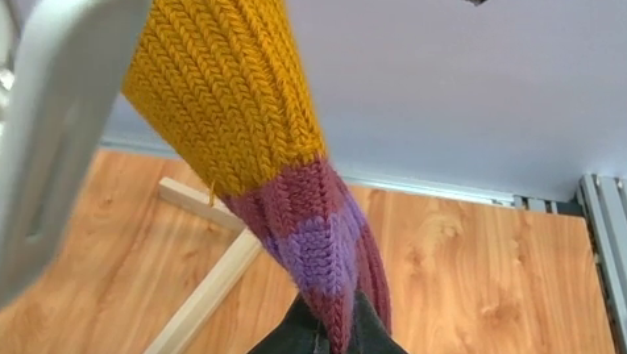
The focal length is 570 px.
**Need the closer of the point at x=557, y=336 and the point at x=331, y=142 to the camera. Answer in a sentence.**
Looking at the point at x=557, y=336 and the point at x=331, y=142, what sits nearer the lens is the point at x=557, y=336.

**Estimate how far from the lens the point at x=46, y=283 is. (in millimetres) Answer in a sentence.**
Measured from the camera, the point at x=46, y=283 is 560 mm away.

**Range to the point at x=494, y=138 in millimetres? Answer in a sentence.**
The distance between the lens and the point at x=494, y=138 is 713 mm.

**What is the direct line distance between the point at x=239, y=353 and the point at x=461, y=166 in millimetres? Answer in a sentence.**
Going straight from the point at x=239, y=353 to the point at x=461, y=166 covers 393 mm.

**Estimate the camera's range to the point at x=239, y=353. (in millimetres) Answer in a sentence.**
Looking through the camera, the point at x=239, y=353 is about 515 mm away.

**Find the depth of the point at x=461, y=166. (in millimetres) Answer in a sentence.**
The camera is separated from the point at x=461, y=166 by 746 mm.

